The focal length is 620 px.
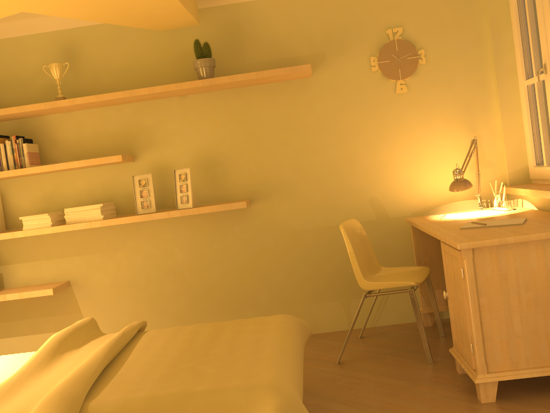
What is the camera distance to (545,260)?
273 centimetres

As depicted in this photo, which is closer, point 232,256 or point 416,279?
point 416,279

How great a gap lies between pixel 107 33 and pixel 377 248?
2359 millimetres

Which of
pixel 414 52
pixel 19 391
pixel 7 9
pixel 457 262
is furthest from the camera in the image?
pixel 414 52

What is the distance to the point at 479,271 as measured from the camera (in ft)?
9.01

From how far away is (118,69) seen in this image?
423 cm

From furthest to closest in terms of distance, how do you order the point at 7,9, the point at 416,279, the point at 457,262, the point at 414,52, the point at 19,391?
1. the point at 414,52
2. the point at 416,279
3. the point at 7,9
4. the point at 457,262
5. the point at 19,391

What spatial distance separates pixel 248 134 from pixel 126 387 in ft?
7.51

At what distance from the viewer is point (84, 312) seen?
14.2ft

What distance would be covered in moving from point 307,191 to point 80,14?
1.81 m

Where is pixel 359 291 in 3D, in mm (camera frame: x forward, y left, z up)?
(4242, -576, -578)

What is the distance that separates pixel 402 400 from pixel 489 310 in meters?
0.59

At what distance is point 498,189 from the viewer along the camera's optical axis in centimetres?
416

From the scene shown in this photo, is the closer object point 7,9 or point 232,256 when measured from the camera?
point 7,9

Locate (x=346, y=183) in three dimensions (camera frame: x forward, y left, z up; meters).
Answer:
(4.20, -0.49, 0.16)

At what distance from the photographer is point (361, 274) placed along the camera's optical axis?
3.52 m

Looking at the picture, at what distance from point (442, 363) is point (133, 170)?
7.73 feet

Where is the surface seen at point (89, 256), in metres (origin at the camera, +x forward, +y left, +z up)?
(4.32, 1.30, -0.35)

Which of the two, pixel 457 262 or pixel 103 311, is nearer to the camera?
pixel 457 262

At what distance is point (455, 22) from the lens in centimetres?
411

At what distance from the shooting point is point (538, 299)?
274cm

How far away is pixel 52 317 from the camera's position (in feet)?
14.3

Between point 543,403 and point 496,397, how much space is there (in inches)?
7.8
